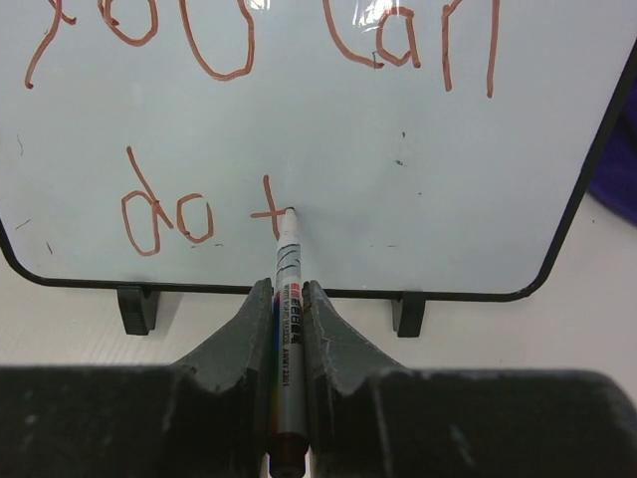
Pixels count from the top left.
Q1. The spot at (513, 61) is how far from the camera, in mm?
A1. 180 mm

Q2. Can you estimate how far the spot at (250, 428) is from the spot at (513, 61), in mm?
A2. 176 mm

Q3. The spot at (636, 94) and the spot at (250, 428): which one is nearer to the camera?
A3. the spot at (250, 428)

Q4. Distance of the spot at (262, 412) from camera < 52 mm? Return a boolean.
A4. false

Q5. Depth reading at the spot at (616, 80), in mm?
A5. 182 mm

